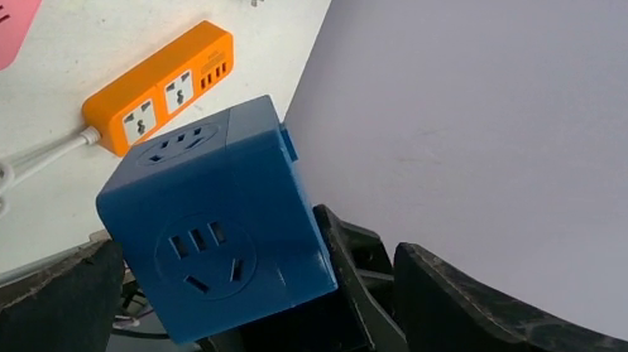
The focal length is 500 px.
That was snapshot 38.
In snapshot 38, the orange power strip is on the left.
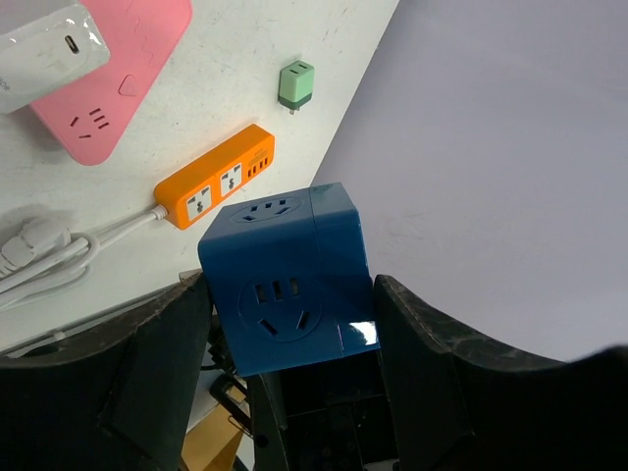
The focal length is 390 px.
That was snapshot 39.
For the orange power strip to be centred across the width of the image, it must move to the right.
